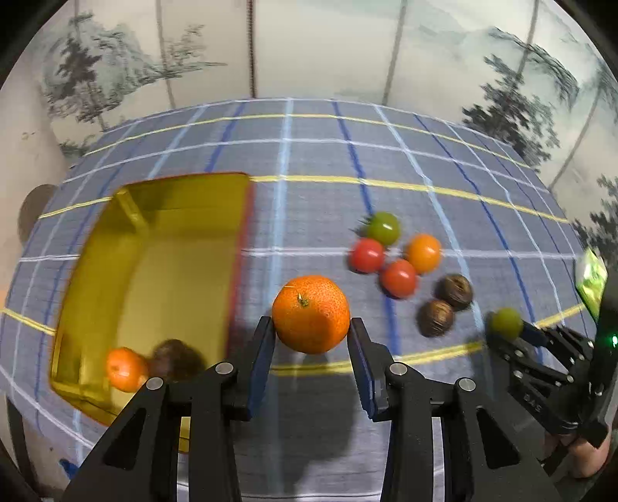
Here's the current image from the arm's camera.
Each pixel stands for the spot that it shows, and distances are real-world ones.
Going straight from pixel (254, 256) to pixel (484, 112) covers 40.4 in.
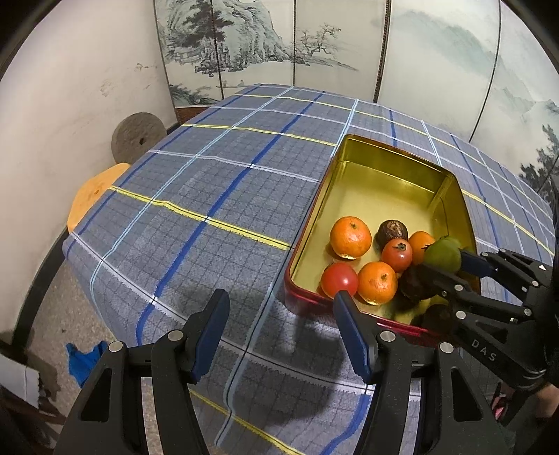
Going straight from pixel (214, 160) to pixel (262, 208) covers 5.2 in.
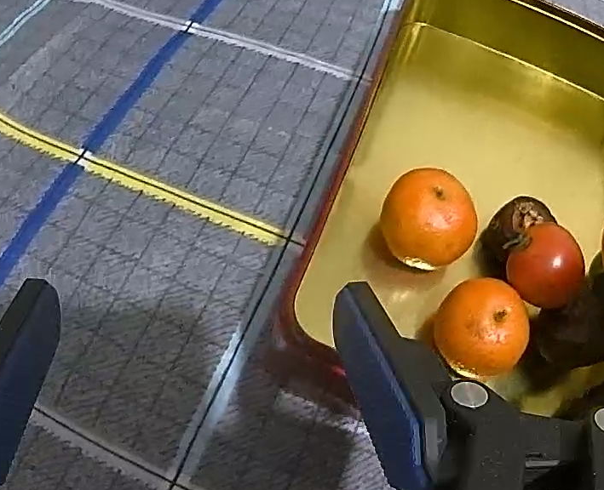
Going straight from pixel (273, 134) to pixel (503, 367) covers 5.9 in.
